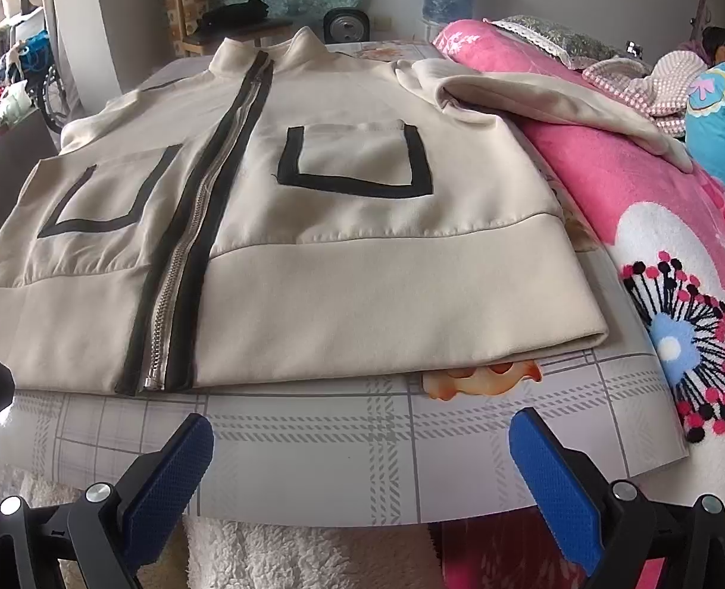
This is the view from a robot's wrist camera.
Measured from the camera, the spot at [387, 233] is 23.5 cm away.
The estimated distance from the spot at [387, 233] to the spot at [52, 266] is 26.6 cm.
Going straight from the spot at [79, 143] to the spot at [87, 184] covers 15.3 cm.
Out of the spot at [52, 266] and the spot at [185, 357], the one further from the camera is the spot at [52, 266].
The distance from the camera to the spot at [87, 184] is 28.5 cm.
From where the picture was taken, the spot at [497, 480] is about 14.1 cm away.
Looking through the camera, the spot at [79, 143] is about 35.3 cm away.
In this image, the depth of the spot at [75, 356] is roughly 16.8 cm.
